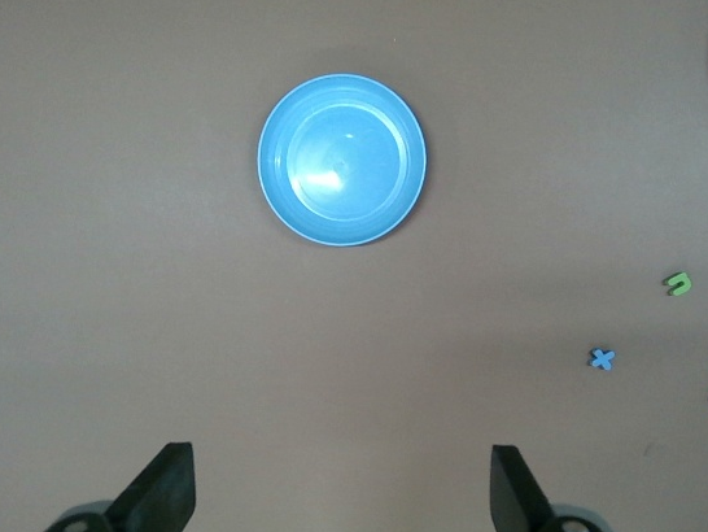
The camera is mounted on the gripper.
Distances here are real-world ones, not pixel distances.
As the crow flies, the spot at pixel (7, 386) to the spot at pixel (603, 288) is 78.5cm.
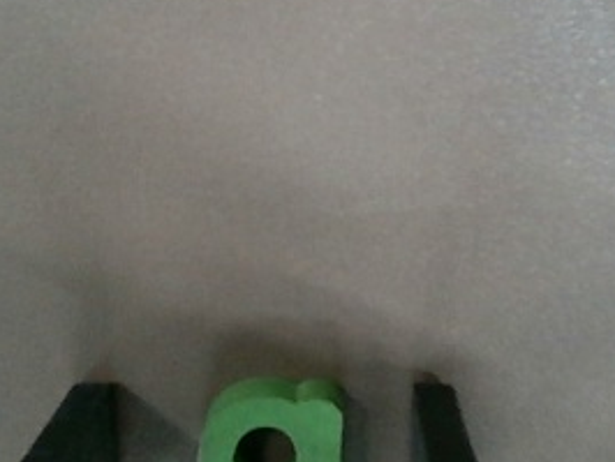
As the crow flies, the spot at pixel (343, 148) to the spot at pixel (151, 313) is 4.2cm.
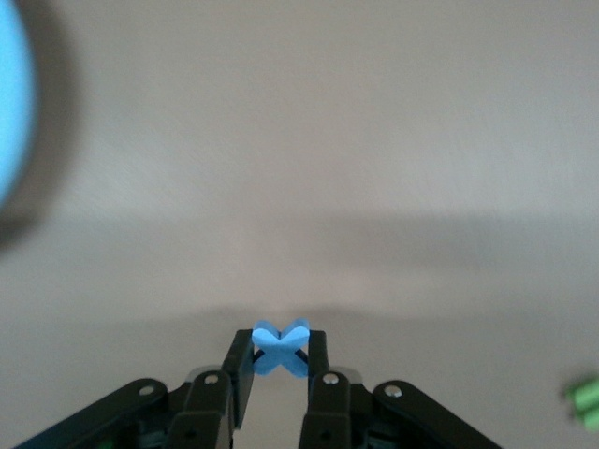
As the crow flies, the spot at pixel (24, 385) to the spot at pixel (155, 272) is 9.8cm.
